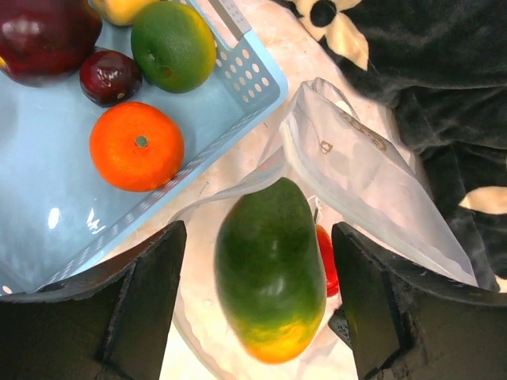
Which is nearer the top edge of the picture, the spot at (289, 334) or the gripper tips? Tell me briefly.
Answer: The gripper tips are nearer the top of the picture than the spot at (289, 334).
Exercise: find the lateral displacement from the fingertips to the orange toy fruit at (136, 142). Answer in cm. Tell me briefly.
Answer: That's 9.9 cm left.
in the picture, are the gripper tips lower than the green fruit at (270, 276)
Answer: No.
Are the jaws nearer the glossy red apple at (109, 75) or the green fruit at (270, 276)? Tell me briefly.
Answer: The green fruit.
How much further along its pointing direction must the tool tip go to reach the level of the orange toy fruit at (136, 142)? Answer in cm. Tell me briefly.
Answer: It's 10.7 cm.
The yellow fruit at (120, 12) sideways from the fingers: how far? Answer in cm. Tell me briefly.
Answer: Estimate: 12.1 cm left.
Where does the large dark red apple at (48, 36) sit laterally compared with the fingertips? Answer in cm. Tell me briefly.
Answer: My estimate is 15.3 cm left.
